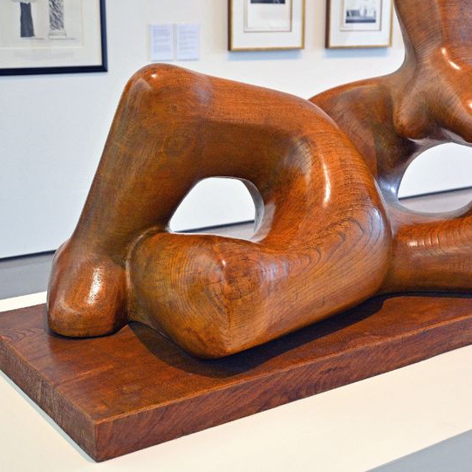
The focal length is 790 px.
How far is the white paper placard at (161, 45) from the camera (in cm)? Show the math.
Edges: (161, 23), (162, 61)
Real size ≈ 17.1 cm
Apparent size = sqrt((162 - 161)^2 + (61 - 23)^2) = 38 px
Depth = focal length * real size / apparent size = 790 * 17.1 / 38 = 355.5 cm
